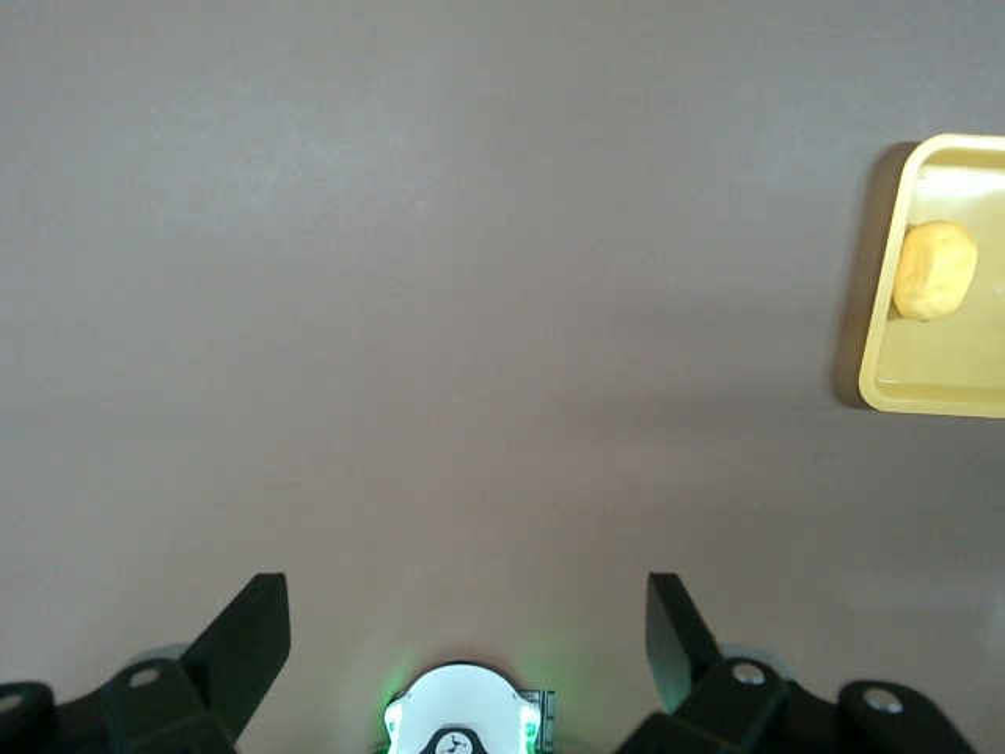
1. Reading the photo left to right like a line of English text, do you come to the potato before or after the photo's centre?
after
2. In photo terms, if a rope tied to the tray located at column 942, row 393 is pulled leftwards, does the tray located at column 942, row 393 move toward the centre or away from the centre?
toward the centre
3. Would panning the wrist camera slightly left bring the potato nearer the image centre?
no
